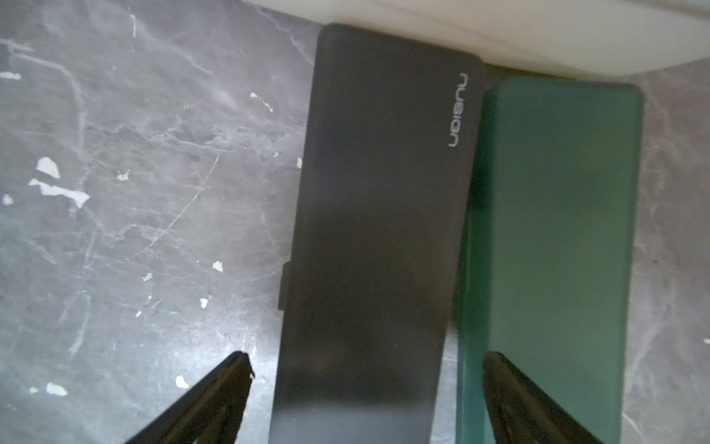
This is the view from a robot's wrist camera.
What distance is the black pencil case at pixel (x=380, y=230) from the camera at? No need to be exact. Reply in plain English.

Measured from the camera, the black pencil case at pixel (x=380, y=230) is 4 in away.

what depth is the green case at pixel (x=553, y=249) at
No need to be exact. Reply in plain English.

Relative to the camera, the green case at pixel (x=553, y=249) sits at a depth of 4 in.

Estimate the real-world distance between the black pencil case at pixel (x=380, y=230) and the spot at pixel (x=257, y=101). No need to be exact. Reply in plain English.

The real-world distance between the black pencil case at pixel (x=380, y=230) and the spot at pixel (x=257, y=101) is approximately 3 in.

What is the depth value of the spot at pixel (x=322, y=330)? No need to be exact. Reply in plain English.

The range from the camera to the spot at pixel (x=322, y=330) is 4 in.

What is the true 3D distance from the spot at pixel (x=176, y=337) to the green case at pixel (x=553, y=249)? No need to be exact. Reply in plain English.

The Euclidean distance from the spot at pixel (x=176, y=337) to the green case at pixel (x=553, y=249) measures 7 in.

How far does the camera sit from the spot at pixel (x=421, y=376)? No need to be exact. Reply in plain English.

The estimated depth of the spot at pixel (x=421, y=376) from the camera is 4 in.

